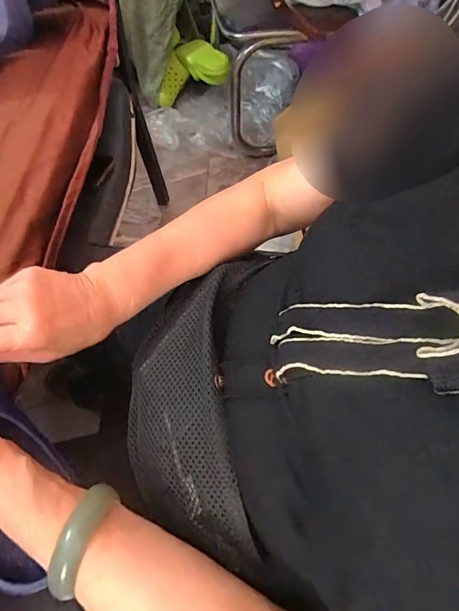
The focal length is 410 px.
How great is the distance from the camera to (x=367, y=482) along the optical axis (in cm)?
21.8

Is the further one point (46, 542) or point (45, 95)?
point (45, 95)

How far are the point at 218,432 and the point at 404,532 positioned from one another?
0.459 feet

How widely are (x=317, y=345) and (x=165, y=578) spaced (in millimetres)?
175

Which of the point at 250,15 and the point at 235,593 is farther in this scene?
the point at 250,15

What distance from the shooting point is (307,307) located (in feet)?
0.858

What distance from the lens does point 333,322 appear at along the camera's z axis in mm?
245

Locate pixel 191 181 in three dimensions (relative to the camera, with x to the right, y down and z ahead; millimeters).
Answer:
(-122, -395, 1245)

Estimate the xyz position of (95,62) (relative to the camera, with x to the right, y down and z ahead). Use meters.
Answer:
(-0.209, -0.378, 0.579)

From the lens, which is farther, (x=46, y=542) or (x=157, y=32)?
(x=157, y=32)

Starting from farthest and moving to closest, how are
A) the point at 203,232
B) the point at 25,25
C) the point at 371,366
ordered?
the point at 25,25, the point at 203,232, the point at 371,366

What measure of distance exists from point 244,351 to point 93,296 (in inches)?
5.14

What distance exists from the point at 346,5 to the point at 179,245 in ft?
2.755

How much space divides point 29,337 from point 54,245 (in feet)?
0.624

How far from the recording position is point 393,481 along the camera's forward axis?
0.208m

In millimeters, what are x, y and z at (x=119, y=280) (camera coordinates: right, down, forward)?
(-97, -24, 351)

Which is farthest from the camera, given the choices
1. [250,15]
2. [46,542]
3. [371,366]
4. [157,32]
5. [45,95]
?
[157,32]

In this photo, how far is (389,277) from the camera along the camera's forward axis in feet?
0.768

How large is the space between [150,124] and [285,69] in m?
0.509

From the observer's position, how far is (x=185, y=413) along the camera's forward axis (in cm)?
32.9

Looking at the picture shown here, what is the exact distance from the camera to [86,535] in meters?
0.285

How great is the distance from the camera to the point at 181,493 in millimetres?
322

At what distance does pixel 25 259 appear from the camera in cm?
42.1
